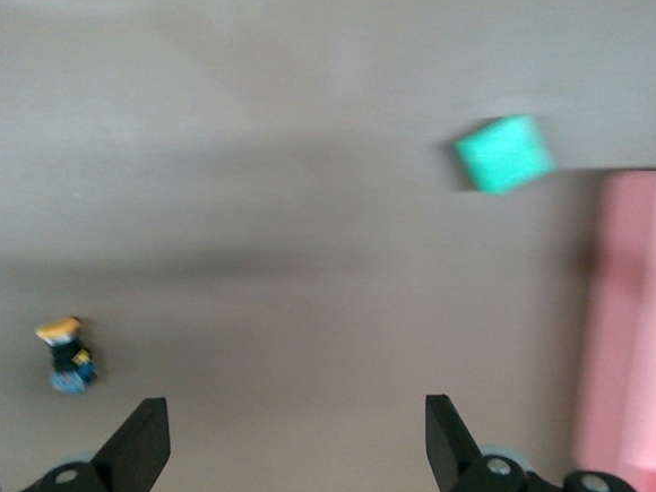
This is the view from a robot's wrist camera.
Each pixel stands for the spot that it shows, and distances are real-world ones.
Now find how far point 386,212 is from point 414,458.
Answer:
~27.2 centimeters
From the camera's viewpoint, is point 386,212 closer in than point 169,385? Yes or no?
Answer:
yes
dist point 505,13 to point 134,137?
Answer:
~35.5 centimeters
